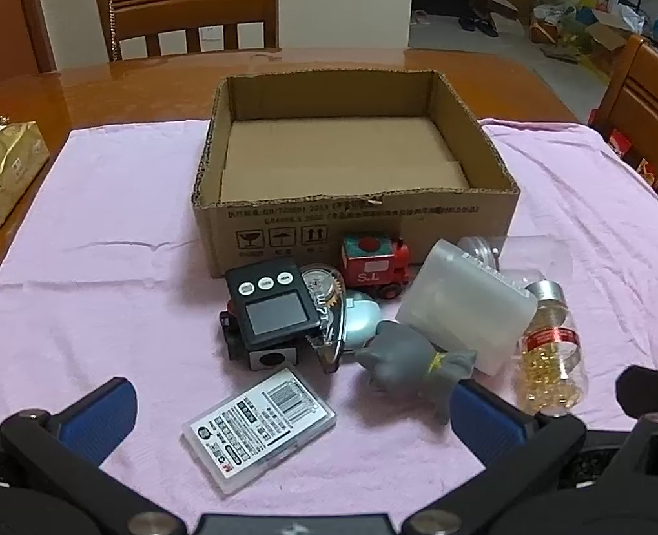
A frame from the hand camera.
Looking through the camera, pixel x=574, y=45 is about 2994 mm away.
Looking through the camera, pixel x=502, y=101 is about 650 mm away.
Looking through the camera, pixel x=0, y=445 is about 77 mm away.
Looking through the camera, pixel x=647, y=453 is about 76 mm away.
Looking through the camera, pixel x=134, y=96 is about 630 mm away.
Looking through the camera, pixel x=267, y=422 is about 296 mm away.
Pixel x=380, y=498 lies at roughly 272 mm from the camera.
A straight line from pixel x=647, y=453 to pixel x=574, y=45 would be 3819 mm long.
